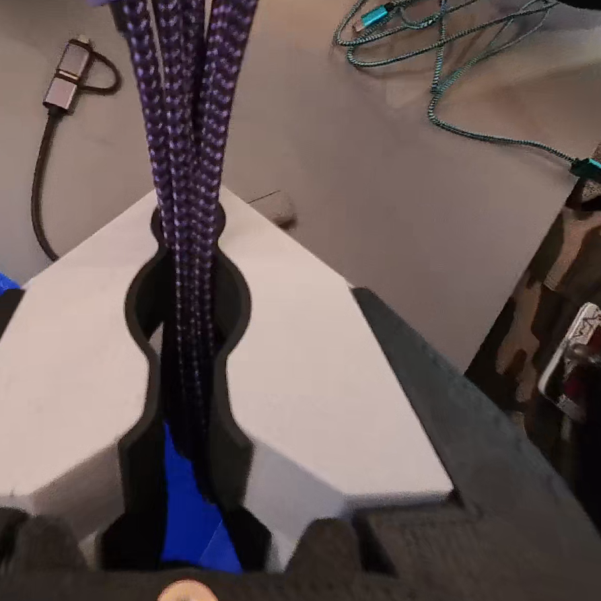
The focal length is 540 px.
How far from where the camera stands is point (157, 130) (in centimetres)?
8.8

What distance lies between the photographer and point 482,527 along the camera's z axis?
2.70 inches

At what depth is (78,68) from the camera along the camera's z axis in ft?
0.99

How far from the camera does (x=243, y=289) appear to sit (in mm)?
96

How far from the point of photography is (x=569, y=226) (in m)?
0.51

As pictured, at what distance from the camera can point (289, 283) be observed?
0.10 m

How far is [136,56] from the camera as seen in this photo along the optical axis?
81 mm

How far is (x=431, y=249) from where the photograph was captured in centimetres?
38.8
